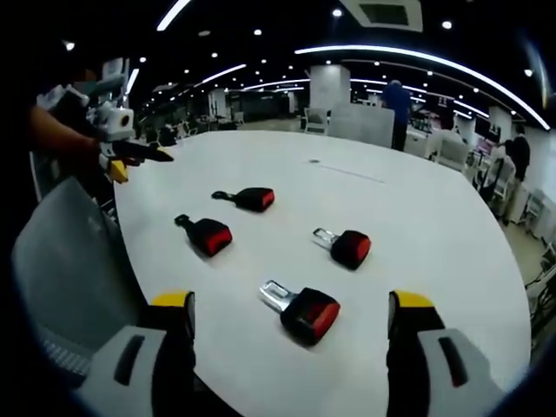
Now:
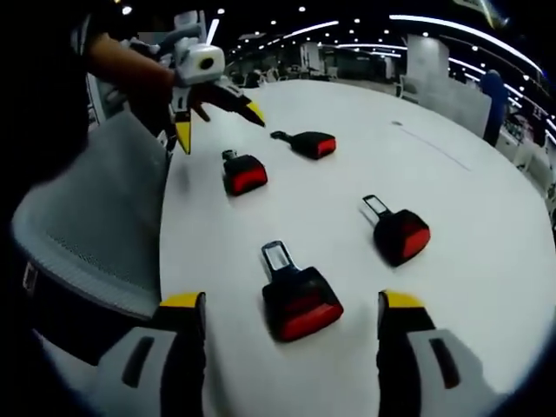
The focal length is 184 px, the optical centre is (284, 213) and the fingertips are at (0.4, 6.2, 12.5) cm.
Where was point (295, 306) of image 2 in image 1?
[310, 316]
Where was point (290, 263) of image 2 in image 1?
[288, 292]
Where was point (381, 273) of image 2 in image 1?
[346, 275]
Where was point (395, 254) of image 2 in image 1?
[352, 262]
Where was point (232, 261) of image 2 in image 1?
[238, 307]
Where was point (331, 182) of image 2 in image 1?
[282, 227]
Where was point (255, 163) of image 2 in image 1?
[218, 225]
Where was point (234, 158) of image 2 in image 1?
[195, 223]
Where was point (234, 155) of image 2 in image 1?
[190, 220]
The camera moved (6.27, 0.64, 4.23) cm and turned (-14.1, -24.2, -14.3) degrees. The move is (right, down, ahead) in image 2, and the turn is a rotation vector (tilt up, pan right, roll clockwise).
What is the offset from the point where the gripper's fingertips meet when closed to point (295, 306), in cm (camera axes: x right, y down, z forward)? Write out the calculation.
In image 1: (310, 316)
Lens distortion: significant, but it mostly cancels in the depth
Without the rotation = (310, 316) rotated by (14.1, 24.2, 14.3) degrees = (368, 284)
Shift in x = 368 - 295 = 73 px
Pixels from centre = 368 - 284 = 84 px
Depth = (focal length * move right - pixels from centre * move ahead) / shift = (184 * 6.27 - 84 * 4.23) / 73 = (1153.68 - 355.32) / 73 = 798.36 / 73 = 10.9 cm
Right of the camera ~ 0.8 cm
Down from the camera ~ 6.1 cm
Offset = (right, down, depth) - fingertips = (0.8, 6.1, 10.9) - (0.4, 6.2, 12.5) = (0.4, -0.1, -1.6) cm
Between the fingers? yes
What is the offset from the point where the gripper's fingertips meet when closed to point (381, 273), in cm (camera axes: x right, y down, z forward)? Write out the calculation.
In image 1: (346, 275)
Lens distortion: too large to triangulate
Depth by eye ~ 14.3 cm
Right of the camera ~ 8.8 cm
Down from the camera ~ 5.4 cm
Offset = (right, down, depth) - fingertips = (8.8, 5.4, 14.3) - (0.4, 6.2, 12.5) = (8.4, -0.8, 1.8) cm
Between the fingers? no
